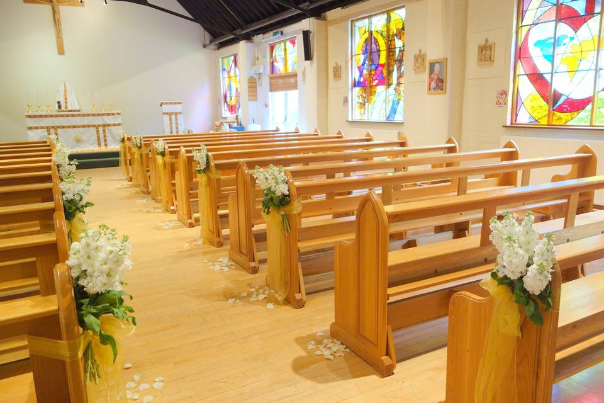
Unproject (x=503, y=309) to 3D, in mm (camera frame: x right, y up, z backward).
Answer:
(694, -372, -1597)

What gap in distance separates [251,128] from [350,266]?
1176cm

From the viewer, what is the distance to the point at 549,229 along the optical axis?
313 cm

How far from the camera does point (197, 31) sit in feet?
53.5

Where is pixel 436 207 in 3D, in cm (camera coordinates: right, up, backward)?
(73, -3, -251)

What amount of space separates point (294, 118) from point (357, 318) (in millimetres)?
11247

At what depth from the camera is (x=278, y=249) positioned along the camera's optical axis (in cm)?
330

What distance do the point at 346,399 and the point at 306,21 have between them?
10325 mm

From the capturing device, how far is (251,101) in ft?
47.2

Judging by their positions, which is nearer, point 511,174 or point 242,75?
point 511,174

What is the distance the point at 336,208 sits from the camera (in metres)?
3.66

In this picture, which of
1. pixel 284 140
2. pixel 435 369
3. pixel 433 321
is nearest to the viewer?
pixel 435 369

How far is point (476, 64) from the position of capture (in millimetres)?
7387

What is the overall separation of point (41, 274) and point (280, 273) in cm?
149

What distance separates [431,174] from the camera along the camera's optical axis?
3.38m

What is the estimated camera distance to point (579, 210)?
3.69 meters

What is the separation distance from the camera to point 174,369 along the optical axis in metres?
2.54

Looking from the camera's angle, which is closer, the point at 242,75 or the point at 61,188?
the point at 61,188

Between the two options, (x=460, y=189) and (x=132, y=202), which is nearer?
(x=460, y=189)

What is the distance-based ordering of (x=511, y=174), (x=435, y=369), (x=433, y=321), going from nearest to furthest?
(x=435, y=369), (x=433, y=321), (x=511, y=174)

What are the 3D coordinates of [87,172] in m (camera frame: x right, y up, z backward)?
(-5.01, 0.67, -10.81)

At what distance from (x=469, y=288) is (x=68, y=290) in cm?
207

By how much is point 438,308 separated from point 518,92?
5428mm
